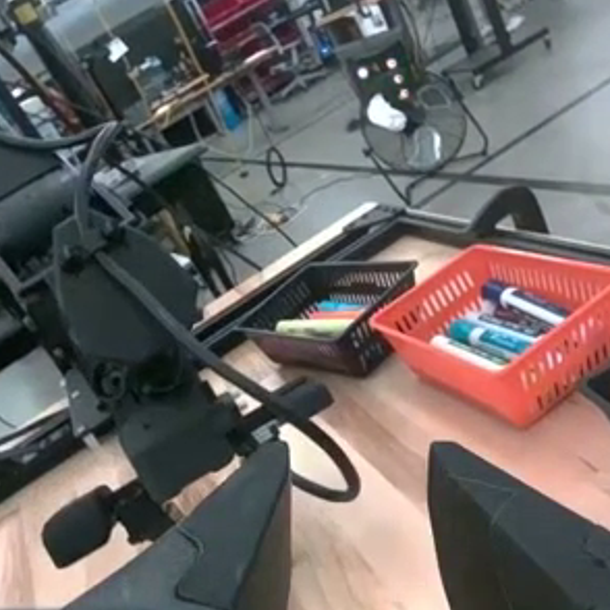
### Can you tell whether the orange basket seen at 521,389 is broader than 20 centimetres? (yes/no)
No.

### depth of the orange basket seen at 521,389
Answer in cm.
39.6

